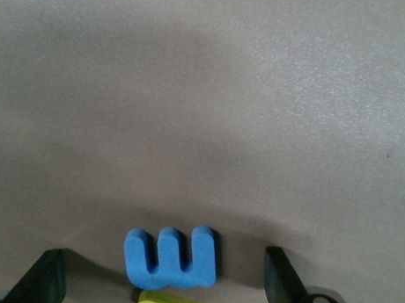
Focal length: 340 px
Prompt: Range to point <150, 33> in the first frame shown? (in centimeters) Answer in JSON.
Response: {"estimate_cm": 12.5}

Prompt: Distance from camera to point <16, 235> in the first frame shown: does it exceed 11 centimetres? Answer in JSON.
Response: {"estimate": true}

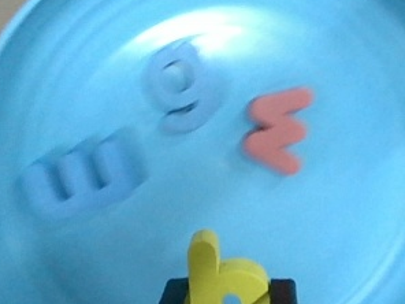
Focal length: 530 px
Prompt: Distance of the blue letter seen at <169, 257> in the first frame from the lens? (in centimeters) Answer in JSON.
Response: {"estimate_cm": 14.0}

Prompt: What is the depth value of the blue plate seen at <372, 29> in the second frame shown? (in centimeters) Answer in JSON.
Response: {"estimate_cm": 20.2}

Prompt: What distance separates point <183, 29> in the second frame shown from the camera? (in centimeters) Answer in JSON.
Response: {"estimate_cm": 20.3}

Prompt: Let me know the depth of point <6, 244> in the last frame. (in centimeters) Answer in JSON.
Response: {"estimate_cm": 20.4}

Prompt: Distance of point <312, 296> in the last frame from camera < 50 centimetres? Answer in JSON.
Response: {"estimate": true}

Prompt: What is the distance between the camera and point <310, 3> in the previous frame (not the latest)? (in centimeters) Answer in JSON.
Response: {"estimate_cm": 12.4}

